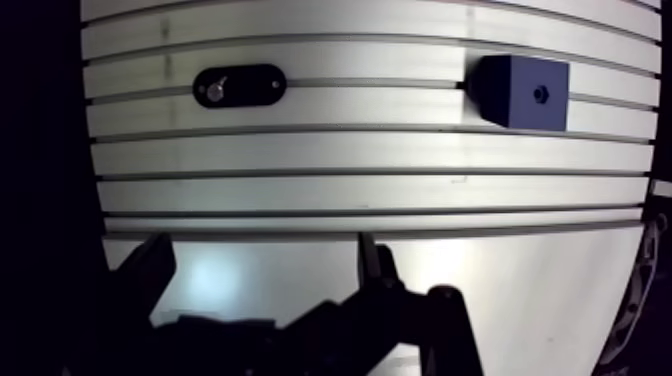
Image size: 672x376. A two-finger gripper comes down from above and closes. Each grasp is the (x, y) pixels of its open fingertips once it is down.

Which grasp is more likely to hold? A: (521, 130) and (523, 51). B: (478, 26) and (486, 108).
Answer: A

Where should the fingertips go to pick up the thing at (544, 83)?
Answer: [[516, 131], [520, 49]]

